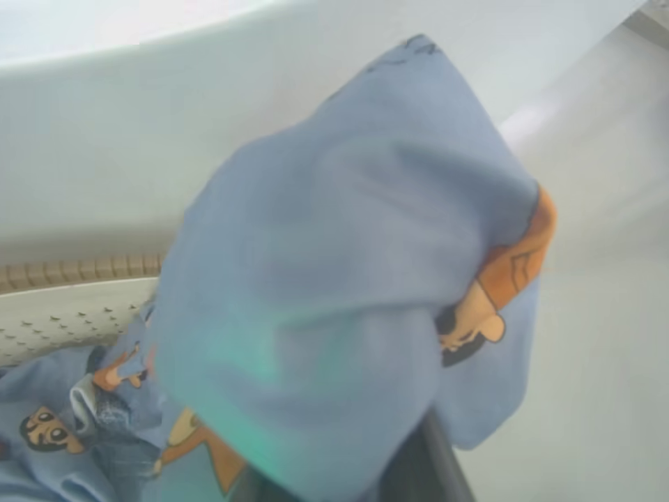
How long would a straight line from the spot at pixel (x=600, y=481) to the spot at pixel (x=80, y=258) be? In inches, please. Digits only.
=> 23.5
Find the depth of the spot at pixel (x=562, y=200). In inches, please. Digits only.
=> 23.6
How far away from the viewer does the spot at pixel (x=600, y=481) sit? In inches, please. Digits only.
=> 15.9
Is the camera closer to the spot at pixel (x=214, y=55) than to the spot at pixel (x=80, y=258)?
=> Yep.
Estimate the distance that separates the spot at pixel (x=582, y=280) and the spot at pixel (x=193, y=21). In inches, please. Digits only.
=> 24.8
